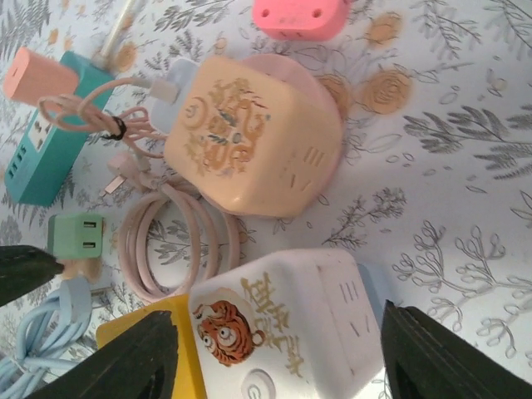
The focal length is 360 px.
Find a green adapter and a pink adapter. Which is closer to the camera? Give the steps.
Green adapter: at (73, 229), depth ~ 30.6 cm
Pink adapter: at (293, 20), depth ~ 22.6 cm
Depths: 22.6 < 30.6
Closer: pink adapter
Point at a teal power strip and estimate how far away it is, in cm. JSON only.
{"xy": [51, 145], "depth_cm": 33.9}
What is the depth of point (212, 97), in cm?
15.5
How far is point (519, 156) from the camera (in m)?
0.170
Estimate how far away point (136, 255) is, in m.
0.291
